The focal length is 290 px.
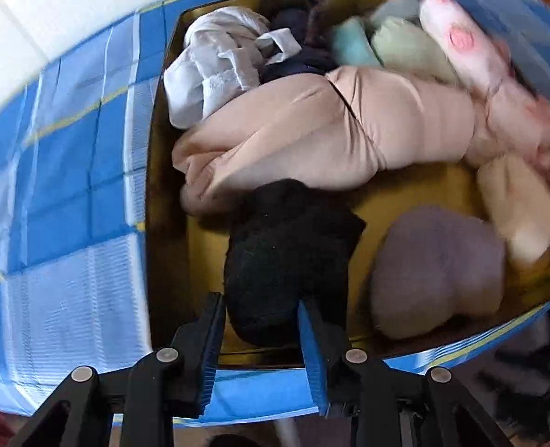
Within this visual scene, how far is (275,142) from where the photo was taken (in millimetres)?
139

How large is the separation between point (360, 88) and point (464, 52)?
10.1 cm

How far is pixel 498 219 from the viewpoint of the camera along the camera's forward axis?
0.134 meters

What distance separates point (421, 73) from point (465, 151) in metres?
0.060

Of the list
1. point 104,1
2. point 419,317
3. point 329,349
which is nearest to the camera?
point 329,349

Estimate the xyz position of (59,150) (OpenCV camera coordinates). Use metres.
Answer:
(-0.221, -0.077, 0.227)

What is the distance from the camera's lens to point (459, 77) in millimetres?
153

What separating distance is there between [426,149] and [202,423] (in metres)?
0.233

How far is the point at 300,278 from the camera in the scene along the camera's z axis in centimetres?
12.7

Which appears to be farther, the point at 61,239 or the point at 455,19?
the point at 61,239

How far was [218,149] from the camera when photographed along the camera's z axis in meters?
0.154

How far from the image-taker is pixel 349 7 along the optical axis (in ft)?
0.680

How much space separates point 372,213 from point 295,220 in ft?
0.200

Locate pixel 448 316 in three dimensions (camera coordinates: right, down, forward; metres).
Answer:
(0.088, 0.047, 0.121)

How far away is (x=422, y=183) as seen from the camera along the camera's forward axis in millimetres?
173

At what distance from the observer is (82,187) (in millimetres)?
207

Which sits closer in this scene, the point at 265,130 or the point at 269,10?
the point at 265,130

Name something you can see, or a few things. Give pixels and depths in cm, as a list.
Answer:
- yellow-lined box (438, 189): 17.0 cm
- large peach garment (331, 132): 13.6 cm
- mauve roll (438, 267): 12.4 cm
